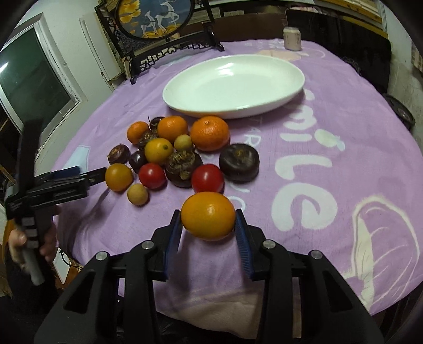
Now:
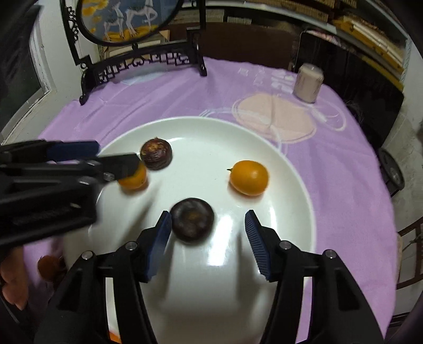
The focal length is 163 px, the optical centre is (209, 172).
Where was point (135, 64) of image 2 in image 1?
[170, 52]
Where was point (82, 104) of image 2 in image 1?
[133, 83]
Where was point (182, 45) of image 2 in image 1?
[201, 34]
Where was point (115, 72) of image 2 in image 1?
[155, 59]
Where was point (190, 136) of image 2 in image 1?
[228, 64]
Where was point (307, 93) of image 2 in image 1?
[292, 44]
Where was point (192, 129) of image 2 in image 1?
[228, 61]
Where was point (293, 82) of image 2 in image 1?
[283, 42]
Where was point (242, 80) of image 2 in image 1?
[248, 47]
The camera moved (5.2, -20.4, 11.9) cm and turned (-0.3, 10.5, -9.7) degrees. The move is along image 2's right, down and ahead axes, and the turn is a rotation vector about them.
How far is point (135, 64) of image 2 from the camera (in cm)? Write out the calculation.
Same point in image 1: (170, 52)
Lens distortion: too large to triangulate
Estimated depth ~ 37.0 cm
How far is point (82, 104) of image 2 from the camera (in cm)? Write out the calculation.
Same point in image 1: (133, 83)
Lens distortion: too large to triangulate
Estimated depth ~ 33.9 cm
